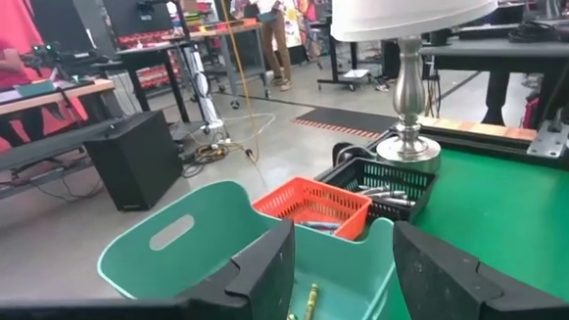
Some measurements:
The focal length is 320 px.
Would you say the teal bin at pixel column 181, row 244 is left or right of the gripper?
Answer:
Left.
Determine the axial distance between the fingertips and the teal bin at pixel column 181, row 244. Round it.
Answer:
25 cm.
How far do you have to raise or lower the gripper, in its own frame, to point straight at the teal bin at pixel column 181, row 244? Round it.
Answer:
Down: 16 cm.
